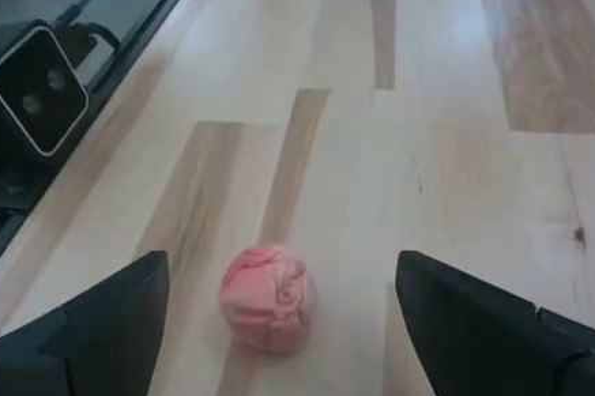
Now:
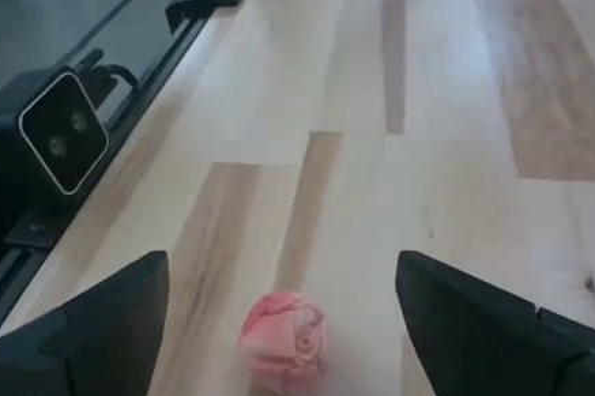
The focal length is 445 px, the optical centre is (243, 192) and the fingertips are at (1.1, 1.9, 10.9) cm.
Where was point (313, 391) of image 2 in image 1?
[296, 345]
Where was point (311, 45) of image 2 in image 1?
[298, 3]
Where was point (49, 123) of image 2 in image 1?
[23, 80]
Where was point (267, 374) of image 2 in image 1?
[248, 329]
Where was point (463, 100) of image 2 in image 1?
[455, 54]
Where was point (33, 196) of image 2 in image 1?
[10, 159]
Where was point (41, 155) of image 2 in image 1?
[15, 114]
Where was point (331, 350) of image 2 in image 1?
[314, 302]
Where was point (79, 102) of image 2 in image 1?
[55, 59]
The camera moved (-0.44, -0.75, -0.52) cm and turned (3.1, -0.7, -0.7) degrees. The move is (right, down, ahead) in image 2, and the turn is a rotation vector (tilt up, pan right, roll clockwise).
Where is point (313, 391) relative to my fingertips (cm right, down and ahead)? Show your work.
In image 1: (296, 345)
Lens distortion: small
Corrected for the turn = (296, 345) rotated by (-3.1, 0.7, 0.7) degrees = (301, 373)
Shift in y = 373 - 391 = -18 px
Pixels from centre = 373 - 192 = 181 px
Depth = (focal length * move down - pixels from centre * move ahead) / shift = (445 * (-0.75) - 181 * (-0.52)) / (-18) = (-333.75 - (-94.12)) / (-18) = -239.63 / (-18) = 13.3 cm
Right of the camera = (x - centre x) * depth / focal length = (313 - 243) * 13.3 / 445 = 2.1 cm
Down from the camera = (y - centre y) * depth / focal length = (391 - 192) * 13.3 / 445 = 5.9 cm
Offset = (right, down, depth) - fingertips = (2.1, 5.9, 13.3) - (1.1, 1.9, 10.9) = (1.0, 4.0, 2.4) cm
Between the fingers? no
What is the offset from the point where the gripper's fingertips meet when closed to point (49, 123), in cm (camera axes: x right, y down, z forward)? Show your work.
In image 1: (23, 80)
Lens distortion: small
Corrected for the turn = (23, 80) rotated by (-3.1, 0.7, 0.7) degrees = (34, 103)
Shift in y = 103 - 123 = -20 px
Pixels from centre = 103 - 192 = -89 px
Depth = (focal length * move down - pixels from centre * move ahead) / shift = (445 * (-0.75) - (-89) * (-0.52)) / (-20) = (-333.75 - 46.28) / (-20) = -380.03 / (-20) = 19.0 cm
Right of the camera = (x - centre x) * depth / focal length = (49 - 243) * 19.0 / 445 = -8.3 cm
Down from the camera = (y - centre y) * depth / focal length = (123 - 192) * 19.0 / 445 = -2.9 cm
Offset = (right, down, depth) - fingertips = (-8.3, -2.9, 19.0) - (1.1, 1.9, 10.9) = (-9.4, -4.8, 8.1) cm
Between the fingers? no
